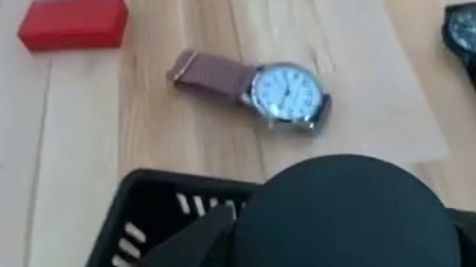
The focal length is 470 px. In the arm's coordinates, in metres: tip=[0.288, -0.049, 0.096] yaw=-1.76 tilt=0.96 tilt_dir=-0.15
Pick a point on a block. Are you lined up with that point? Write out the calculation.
Block: pixel (68, 23)
Where the gripper would land if lowered straight down: (336, 225)
Offset right in the image: about -0.159 m
Offset up in the image: about 0.185 m
Image right, in the arm's axes = (cos(yaw), sin(yaw)) = (cos(-1.76), sin(-1.76)) = (-0.188, -0.982)
Image up, in the arm's axes = (-sin(yaw), cos(yaw)) = (0.982, -0.188)
Move = offset right * image right + offset up * image up = -0.159 * (-0.188, -0.982) + 0.185 * (0.982, -0.188) = (0.212, 0.121) m
Goal = tip + move = (0.288, -0.049) + (0.212, 0.121) = (0.500, 0.072) m
Length of the move = sqrt(0.212^2 + 0.121^2) = 0.244 m
Lined up (within 0.02 m)? 0.244 >= 0.02, so no
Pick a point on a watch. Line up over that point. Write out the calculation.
Watch: pixel (276, 88)
Where the gripper would land if lowered straight down: (336, 225)
Offset right in the image: about -0.024 m
Offset up in the image: about 0.123 m
Image right, in the arm's axes = (cos(yaw), sin(yaw)) = (cos(-1.76), sin(-1.76)) = (-0.188, -0.982)
Image up, in the arm's axes = (-sin(yaw), cos(yaw)) = (0.982, -0.188)
Move = offset right * image right + offset up * image up = -0.024 * (-0.188, -0.982) + 0.123 * (0.982, -0.188) = (0.125, 0.000) m
Goal = tip + move = (0.288, -0.049) + (0.125, 0.000) = (0.413, -0.049) m
Length of the move = sqrt(0.125^2 + 0.000^2) = 0.125 m
Lined up before moving (within 0.02 m)? 0.125 >= 0.02, so no
